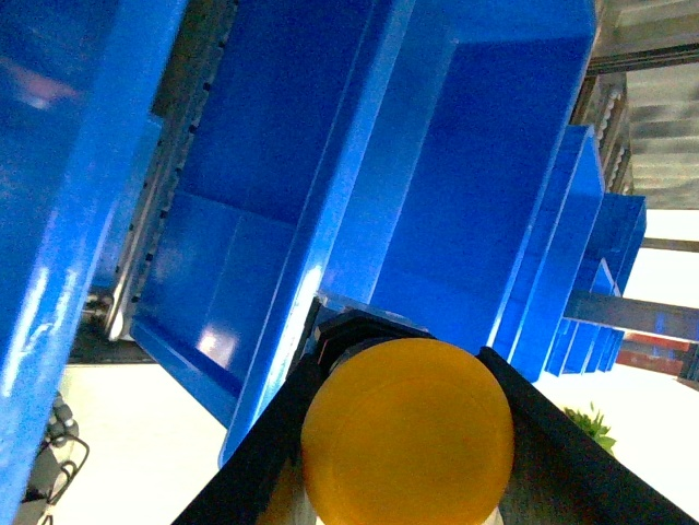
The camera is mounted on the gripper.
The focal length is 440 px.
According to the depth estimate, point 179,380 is 28 centimeters from the camera.
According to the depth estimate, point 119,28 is 13 centimeters from the camera.
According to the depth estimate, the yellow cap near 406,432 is 7 centimeters from the camera.
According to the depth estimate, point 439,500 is 7 centimeters from the camera.
